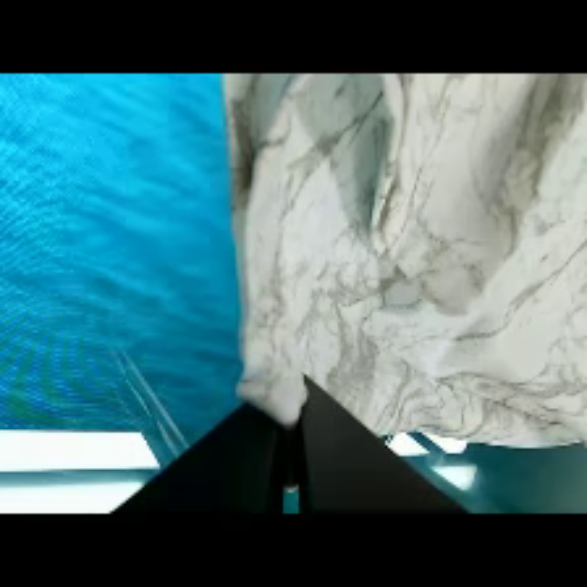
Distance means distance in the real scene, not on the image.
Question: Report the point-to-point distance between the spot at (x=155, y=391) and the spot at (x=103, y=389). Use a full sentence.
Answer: The actual distance between the spot at (x=155, y=391) and the spot at (x=103, y=389) is close to 23 mm.

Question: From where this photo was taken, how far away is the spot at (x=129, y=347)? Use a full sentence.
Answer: The distance from the camera to the spot at (x=129, y=347) is 254 mm.

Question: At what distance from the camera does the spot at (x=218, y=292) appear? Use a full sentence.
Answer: By my estimate, the spot at (x=218, y=292) is 264 mm from the camera.

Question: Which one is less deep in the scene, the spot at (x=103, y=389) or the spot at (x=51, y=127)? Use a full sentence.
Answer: Of the spot at (x=103, y=389) and the spot at (x=51, y=127), the lower depth value goes to the spot at (x=51, y=127).

